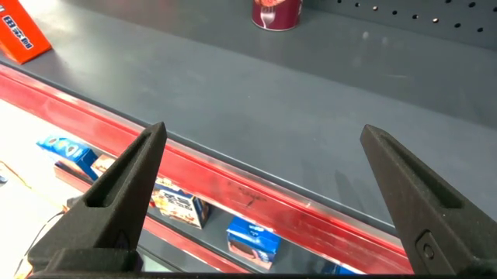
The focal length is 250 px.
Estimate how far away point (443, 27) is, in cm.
34.7
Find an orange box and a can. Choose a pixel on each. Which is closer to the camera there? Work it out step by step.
Orange box: pixel (25, 43), depth: about 28.4 cm
Can: pixel (275, 12), depth: about 32.9 cm
Comparison: 28.4 < 32.9
Answer: orange box
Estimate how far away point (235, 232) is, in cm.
46.7
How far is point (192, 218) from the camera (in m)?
0.535
